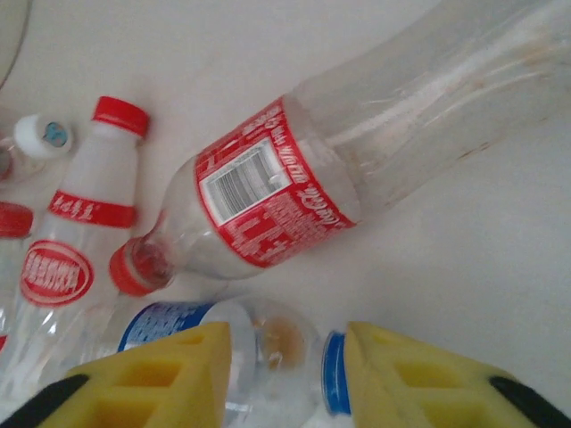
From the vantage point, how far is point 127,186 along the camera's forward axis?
0.216 meters

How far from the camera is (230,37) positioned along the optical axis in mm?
206

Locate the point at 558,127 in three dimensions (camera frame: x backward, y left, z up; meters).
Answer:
(-0.139, -0.110, 0.035)

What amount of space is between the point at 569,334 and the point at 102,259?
9.00 inches

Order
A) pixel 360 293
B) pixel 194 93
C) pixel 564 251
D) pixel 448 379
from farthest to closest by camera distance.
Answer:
pixel 194 93 → pixel 360 293 → pixel 564 251 → pixel 448 379

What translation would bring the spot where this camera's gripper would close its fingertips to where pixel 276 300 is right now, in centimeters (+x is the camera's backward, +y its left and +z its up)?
(-9.6, 0.5, -1.3)

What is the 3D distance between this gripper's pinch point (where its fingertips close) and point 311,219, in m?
0.047

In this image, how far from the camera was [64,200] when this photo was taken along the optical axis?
0.654 ft

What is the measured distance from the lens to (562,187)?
0.138 metres

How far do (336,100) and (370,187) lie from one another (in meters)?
0.034

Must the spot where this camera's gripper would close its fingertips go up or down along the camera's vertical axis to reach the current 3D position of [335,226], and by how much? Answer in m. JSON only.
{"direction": "up", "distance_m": 0.029}

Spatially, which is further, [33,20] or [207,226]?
[33,20]

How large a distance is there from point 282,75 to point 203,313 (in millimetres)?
130

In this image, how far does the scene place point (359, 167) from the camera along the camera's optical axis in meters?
0.124

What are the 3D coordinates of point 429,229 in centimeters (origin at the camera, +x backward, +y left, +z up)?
(-15.8, -6.6, -0.7)

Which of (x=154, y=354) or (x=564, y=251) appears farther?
(x=564, y=251)

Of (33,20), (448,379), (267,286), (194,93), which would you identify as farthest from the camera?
(33,20)

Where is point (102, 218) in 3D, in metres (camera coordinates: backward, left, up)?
(-0.202, 0.105, -0.002)

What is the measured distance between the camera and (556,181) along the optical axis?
0.455ft

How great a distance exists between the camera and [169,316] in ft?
0.532

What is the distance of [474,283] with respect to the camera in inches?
5.91

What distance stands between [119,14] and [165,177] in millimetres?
128

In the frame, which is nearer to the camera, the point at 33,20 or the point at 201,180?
the point at 201,180

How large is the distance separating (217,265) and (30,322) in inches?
5.01

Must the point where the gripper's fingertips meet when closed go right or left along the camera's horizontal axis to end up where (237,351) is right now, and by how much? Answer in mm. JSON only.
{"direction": "left", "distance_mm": 21}

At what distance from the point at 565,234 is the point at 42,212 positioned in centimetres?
33.5

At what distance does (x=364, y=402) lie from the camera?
0.243 ft
